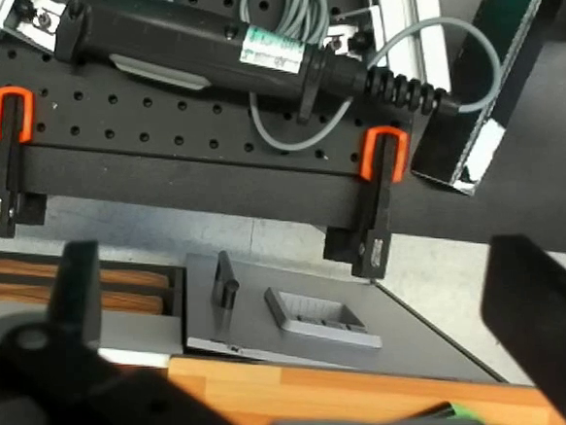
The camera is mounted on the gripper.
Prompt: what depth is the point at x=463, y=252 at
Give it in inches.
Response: Roughly 51.5 inches

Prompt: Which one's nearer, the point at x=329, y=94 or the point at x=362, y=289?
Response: The point at x=329, y=94

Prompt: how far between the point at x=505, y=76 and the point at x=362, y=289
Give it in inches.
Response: Roughly 28.1 inches

